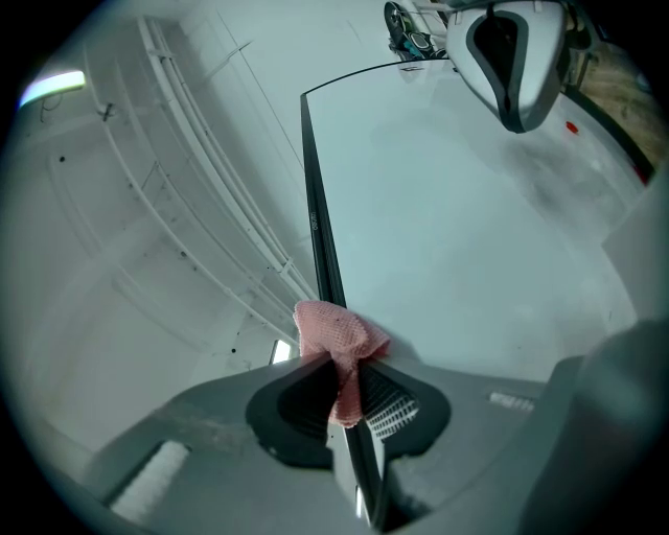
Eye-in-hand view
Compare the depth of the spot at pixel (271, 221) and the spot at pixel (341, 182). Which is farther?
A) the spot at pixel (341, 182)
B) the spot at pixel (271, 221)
B)
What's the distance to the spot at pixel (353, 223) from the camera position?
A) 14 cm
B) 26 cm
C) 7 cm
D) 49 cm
A)
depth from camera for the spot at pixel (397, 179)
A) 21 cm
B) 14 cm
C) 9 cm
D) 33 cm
B)
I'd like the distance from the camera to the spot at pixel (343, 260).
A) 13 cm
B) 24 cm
A)
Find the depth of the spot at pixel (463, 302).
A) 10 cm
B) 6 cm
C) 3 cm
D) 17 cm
A)
